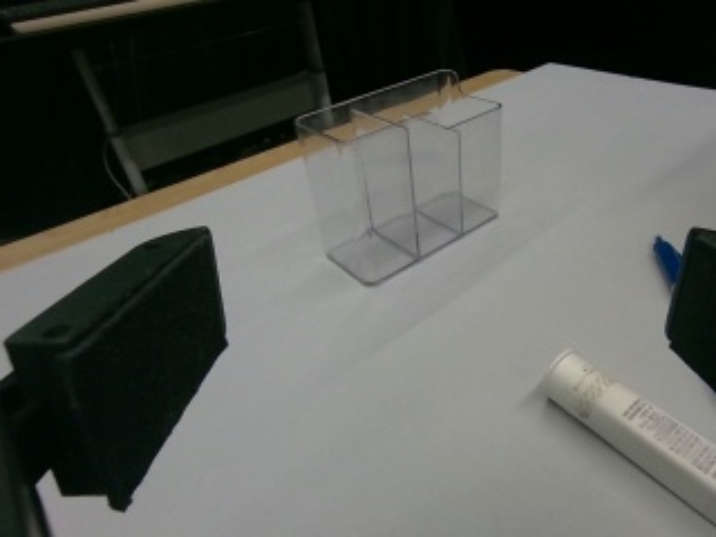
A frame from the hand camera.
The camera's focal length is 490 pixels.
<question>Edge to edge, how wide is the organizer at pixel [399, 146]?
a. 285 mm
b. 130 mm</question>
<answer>b.</answer>
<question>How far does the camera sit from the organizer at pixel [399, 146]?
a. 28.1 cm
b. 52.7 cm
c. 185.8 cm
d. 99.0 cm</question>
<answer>a.</answer>
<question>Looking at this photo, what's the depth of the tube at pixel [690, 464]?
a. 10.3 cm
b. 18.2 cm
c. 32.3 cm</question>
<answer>b.</answer>
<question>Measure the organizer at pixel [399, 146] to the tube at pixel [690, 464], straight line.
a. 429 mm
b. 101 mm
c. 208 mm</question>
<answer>c.</answer>
